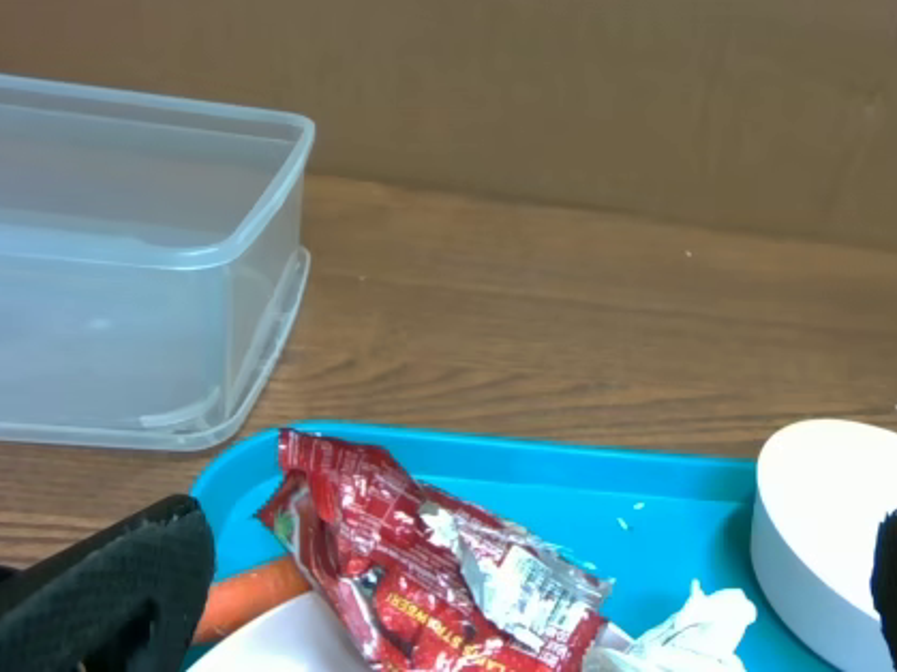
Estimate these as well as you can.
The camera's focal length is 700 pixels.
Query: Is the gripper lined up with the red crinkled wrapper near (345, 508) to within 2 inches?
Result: No
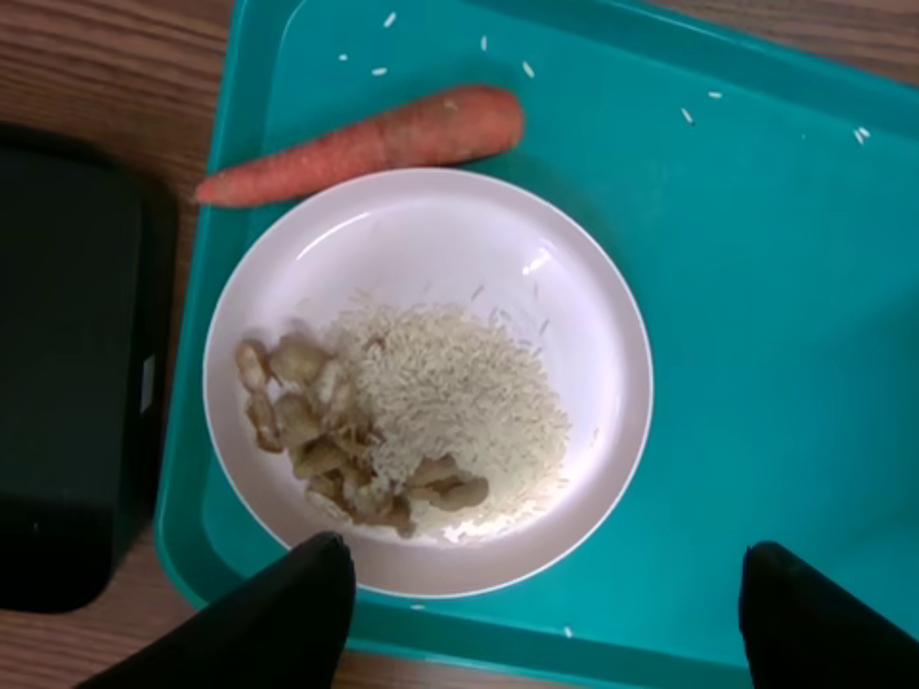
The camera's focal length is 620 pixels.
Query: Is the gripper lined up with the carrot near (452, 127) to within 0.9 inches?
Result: No
